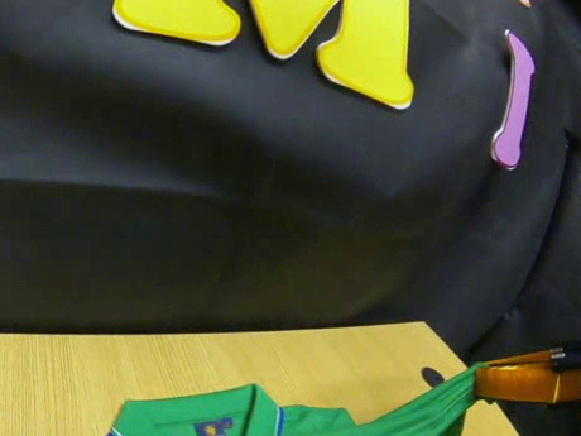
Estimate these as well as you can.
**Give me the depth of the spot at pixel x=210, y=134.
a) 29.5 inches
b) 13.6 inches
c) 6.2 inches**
b

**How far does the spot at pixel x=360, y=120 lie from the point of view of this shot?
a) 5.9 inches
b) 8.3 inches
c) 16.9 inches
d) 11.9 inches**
c

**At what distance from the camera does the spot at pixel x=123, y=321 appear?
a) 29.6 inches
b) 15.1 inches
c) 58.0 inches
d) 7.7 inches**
b

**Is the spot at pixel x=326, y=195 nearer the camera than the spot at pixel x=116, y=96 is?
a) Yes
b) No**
b

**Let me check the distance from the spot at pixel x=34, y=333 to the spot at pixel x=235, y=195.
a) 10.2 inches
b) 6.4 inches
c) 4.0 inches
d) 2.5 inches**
a

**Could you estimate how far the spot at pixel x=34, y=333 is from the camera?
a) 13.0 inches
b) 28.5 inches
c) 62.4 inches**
a

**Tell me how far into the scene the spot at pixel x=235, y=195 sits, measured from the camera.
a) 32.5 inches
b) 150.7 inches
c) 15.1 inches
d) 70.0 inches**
c

